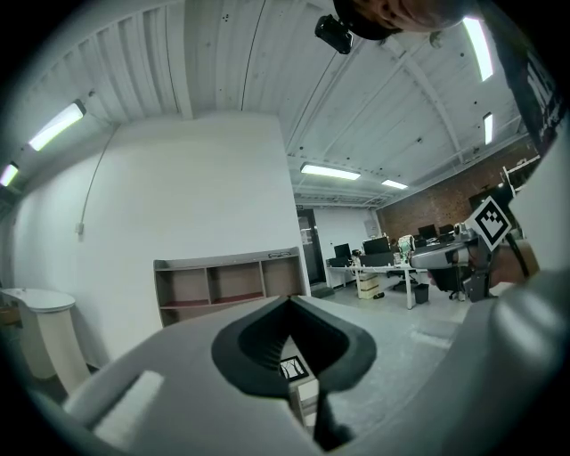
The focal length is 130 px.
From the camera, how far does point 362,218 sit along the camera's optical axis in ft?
15.281

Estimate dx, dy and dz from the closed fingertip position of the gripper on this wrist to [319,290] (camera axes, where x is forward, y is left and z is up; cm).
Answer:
(318.8, -85.2, -155.4)

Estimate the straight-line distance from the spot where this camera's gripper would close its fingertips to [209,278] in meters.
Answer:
0.770

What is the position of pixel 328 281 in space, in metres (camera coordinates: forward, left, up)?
(3.645, -1.204, -1.510)

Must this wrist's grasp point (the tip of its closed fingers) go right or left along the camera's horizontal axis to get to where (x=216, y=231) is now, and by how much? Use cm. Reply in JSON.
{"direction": "left", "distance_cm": 46.6}

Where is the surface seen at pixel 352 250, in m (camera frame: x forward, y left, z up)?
(3.788, -1.981, -0.633)

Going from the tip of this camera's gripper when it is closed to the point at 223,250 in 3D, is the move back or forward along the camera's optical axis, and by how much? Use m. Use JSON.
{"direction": "forward", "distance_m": 0.701}

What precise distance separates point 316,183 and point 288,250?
2477 millimetres

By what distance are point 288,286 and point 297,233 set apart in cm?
38.7

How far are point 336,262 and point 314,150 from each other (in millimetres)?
2696

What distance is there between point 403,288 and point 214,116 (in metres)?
4.433

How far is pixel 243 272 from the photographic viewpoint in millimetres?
820

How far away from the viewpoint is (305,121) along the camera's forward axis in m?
1.467

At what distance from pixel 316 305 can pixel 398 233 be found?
5636 millimetres

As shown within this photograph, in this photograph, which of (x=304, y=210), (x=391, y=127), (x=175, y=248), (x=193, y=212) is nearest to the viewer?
(x=175, y=248)

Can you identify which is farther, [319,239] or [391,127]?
[319,239]

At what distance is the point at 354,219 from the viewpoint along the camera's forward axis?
4523mm

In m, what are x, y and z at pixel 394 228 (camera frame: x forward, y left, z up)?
(4.194, -3.977, 0.049)

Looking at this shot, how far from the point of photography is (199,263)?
73.6 centimetres

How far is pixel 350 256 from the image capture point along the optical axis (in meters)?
3.013

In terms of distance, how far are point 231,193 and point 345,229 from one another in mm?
4113

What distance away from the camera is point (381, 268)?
81.90 inches

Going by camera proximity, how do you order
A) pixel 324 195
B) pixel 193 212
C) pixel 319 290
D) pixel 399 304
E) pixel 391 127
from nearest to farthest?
pixel 193 212, pixel 391 127, pixel 399 304, pixel 319 290, pixel 324 195

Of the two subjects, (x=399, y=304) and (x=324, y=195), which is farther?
(x=324, y=195)

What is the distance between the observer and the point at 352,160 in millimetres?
2344

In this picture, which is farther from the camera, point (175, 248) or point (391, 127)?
point (391, 127)

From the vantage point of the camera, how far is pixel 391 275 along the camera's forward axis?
139.22 inches
